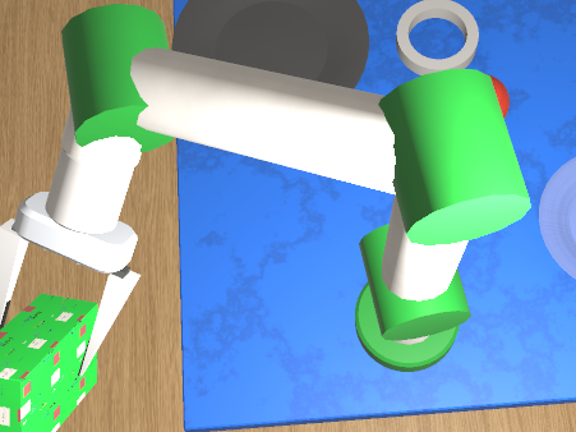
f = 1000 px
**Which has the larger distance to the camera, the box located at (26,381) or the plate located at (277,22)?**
the plate

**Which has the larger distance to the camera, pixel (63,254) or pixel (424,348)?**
pixel (424,348)

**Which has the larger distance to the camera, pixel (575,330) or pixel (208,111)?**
pixel (575,330)

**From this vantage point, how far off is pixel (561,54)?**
1.288 m

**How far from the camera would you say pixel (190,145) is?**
1.277 m

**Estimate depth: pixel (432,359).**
1.129 m

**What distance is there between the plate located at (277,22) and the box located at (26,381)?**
0.623 m

